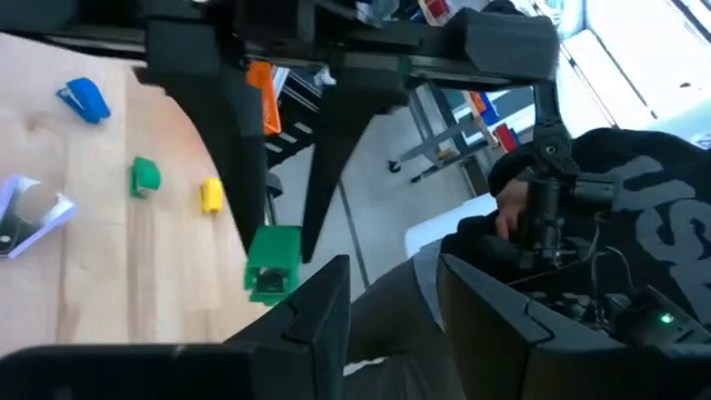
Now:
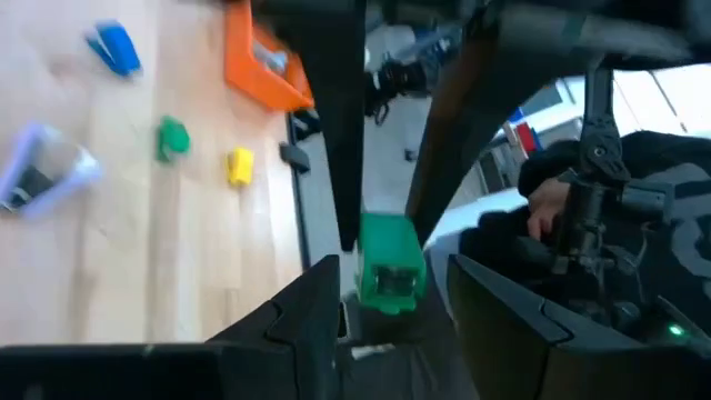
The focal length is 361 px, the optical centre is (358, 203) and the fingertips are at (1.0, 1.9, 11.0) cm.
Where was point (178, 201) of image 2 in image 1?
[154, 232]
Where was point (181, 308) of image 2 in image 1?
[161, 330]
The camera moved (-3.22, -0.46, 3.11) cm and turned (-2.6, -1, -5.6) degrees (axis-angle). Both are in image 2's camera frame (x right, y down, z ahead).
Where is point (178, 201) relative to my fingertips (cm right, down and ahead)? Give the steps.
Same point in image 1: (154, 232)
Lens distortion: small
Without the rotation = (154, 232) rotated by (2.6, 1, 5.6) degrees = (161, 196)
Parallax in x = 161 − 178 = -17 px
Pixels from centre = 161 − 358 = -197 px
Depth = (focal length × move right − pixels from centre × move ahead) / parallax = (361 × (-3.22) − (-197) × 3.11) / (-17) = (-1162.42 − (-612.67)) / (-17) = -549.75 / (-17) = 32.3 cm
Right of the camera = (x − centre x) × depth / focal length = (178 − 358) × 32.3 / 361 = -16.1 cm
Down from the camera = (y − centre y) × depth / focal length = (201 − 203) × 32.3 / 361 = -0.2 cm
From the fingertips = (right, down, depth) − fingertips = (-16.1, -0.2, 32.3) − (1.0, 1.9, 11.0) = (-17.1, -2.1, 21.3) cm
Between the fingers? no
